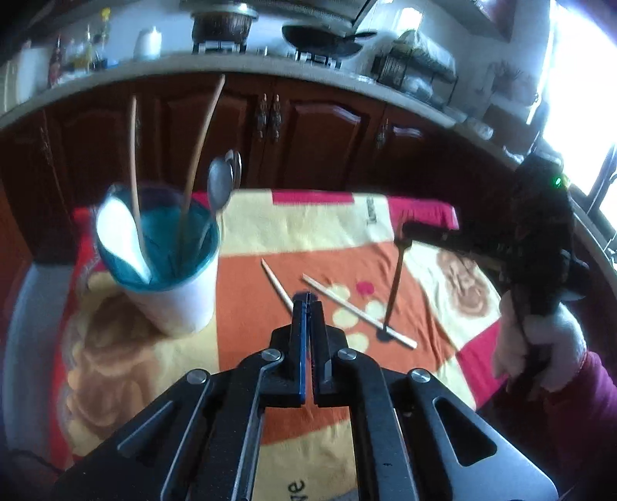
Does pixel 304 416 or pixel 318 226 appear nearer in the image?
pixel 304 416

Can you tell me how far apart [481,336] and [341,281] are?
29.7cm

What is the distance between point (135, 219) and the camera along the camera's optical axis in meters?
0.197

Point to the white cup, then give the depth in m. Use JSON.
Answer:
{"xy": [173, 304], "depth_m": 0.184}

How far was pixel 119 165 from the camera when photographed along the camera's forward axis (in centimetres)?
56.4

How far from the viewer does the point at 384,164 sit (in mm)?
893

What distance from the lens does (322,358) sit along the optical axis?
79mm

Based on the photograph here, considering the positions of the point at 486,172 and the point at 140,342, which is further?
the point at 486,172

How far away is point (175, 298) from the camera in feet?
0.585

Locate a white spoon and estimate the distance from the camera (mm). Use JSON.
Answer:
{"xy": [119, 235], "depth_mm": 168}

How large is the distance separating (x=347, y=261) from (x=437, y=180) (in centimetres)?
82.0

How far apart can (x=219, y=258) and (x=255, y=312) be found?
10.5 cm

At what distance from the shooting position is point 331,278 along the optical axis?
1.205 ft

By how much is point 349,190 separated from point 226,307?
2.579 feet

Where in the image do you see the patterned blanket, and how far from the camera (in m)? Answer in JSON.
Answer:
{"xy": [308, 231], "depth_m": 0.411}

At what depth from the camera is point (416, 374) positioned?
65mm

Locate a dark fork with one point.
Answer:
(397, 278)

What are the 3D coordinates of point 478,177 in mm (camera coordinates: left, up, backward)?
(-702, 304, -737)

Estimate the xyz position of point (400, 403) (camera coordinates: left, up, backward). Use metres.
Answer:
(-0.031, -0.050, -0.062)

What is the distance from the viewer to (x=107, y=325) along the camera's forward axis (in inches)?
8.61

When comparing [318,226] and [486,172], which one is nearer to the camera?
[318,226]
